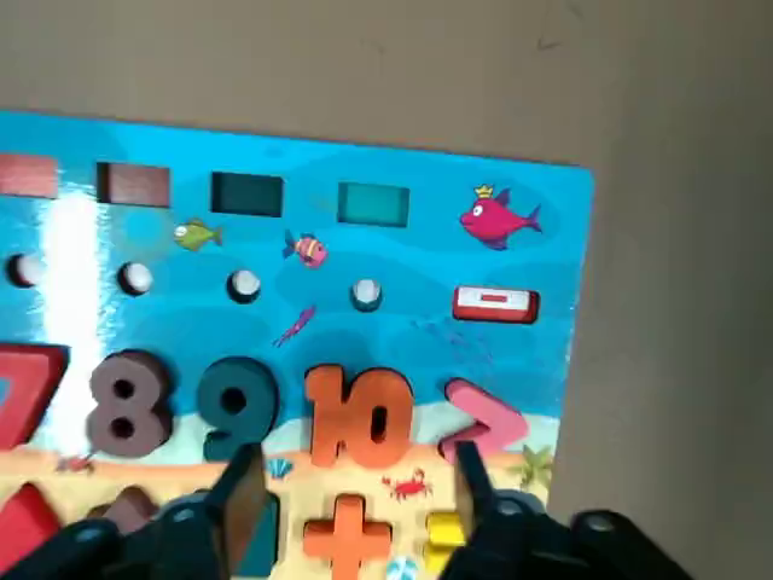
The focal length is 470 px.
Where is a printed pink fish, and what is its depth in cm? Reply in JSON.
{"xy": [309, 248], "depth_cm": 17.1}
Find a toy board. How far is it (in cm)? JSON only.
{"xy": [355, 308], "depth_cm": 17.6}
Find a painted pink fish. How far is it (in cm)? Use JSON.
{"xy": [489, 222], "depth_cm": 17.4}
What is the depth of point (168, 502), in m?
0.183
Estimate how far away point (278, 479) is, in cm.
18.4
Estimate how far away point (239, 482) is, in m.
0.120
